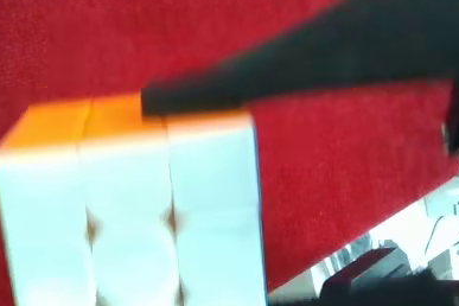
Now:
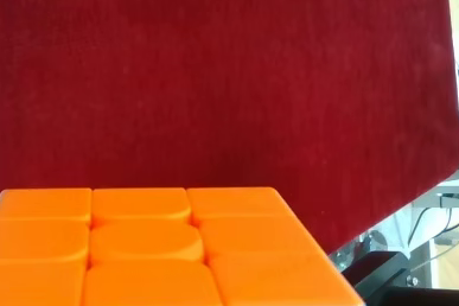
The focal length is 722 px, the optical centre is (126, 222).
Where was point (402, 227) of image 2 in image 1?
[418, 237]
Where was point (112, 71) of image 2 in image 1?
[102, 80]
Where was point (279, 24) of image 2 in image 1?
[266, 32]
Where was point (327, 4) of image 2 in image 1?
[315, 12]
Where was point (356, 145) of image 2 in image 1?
[352, 147]
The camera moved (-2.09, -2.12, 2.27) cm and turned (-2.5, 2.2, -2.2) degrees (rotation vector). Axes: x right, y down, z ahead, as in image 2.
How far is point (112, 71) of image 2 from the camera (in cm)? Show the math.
In image 1: (102, 80)
Lens distortion: small
With the camera's turn undone = (102, 80) rotated by (2.5, -2.2, 2.2) degrees = (80, 45)
Parallax in x = 80 − 112 = -32 px
Pixels from centre = 80 − 126 = -46 px
Depth = (focal length × move right − pixels from centre × move ahead) ÷ parallax = (722 × (-2.09) − (-46) × 2.27) ÷ (-32) = (-1508.98 − (-104.42)) ÷ (-32) = -1404.56 ÷ (-32) = 43.9 cm
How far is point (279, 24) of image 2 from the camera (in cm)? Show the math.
In image 1: (266, 32)
Lens distortion: small
With the camera's turn undone = (266, 32) rotated by (2.5, -2.2, 2.2) degrees = (247, 4)
Parallax in x = 247 − 279 = -32 px
Pixels from centre = 247 − 126 = 121 px
Depth = (focal length × move right − pixels from centre × move ahead) ÷ parallax = (722 × (-2.09) − 121 × 2.27) ÷ (-32) = (-1508.98 − 274.67) ÷ (-32) = -1783.65 ÷ (-32) = 55.7 cm
